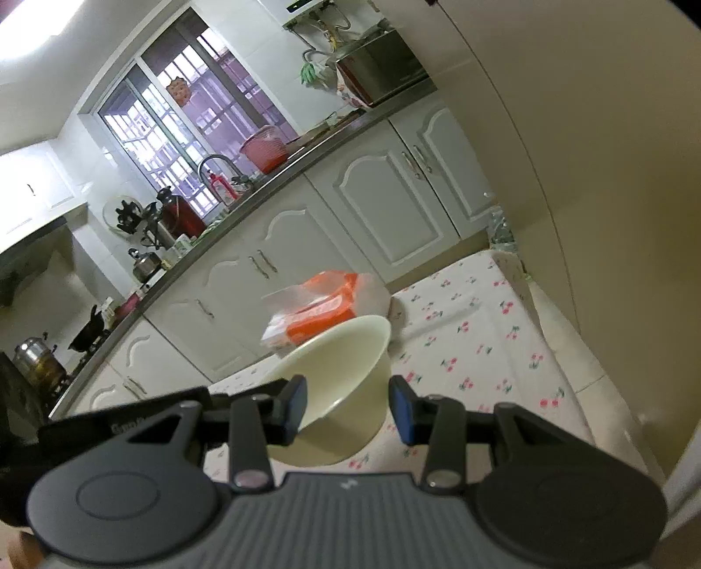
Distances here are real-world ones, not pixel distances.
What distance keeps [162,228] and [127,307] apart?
1.562 feet

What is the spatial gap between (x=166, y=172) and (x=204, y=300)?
3.017 feet

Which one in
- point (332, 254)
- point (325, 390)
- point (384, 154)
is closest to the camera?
point (325, 390)

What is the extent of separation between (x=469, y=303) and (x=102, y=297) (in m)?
2.087

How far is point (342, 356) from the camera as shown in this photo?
0.191 m

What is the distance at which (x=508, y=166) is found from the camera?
0.592 meters

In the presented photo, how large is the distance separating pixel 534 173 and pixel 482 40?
25.6 cm

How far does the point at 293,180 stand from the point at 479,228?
727 millimetres

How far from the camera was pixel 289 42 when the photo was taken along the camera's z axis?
45.45 inches

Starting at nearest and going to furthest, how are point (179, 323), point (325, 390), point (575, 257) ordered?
point (325, 390) < point (575, 257) < point (179, 323)

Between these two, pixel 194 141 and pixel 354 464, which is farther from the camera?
pixel 194 141

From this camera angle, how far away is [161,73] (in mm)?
1298

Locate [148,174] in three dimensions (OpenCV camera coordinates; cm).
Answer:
(-123.9, -81.2, 161.9)

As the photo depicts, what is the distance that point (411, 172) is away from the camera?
108.4 cm

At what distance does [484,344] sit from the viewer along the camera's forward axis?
0.238 metres

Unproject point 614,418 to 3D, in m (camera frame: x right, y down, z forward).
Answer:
(0.536, 0.227, 0.471)

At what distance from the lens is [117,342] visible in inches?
49.07

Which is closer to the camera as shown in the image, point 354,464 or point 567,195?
point 354,464

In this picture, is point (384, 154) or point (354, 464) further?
point (384, 154)

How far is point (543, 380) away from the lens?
0.180m

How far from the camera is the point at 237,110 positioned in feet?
4.804

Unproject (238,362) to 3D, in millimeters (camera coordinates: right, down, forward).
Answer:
(-560, 282, 1577)

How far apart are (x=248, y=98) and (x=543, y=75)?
1.632 metres
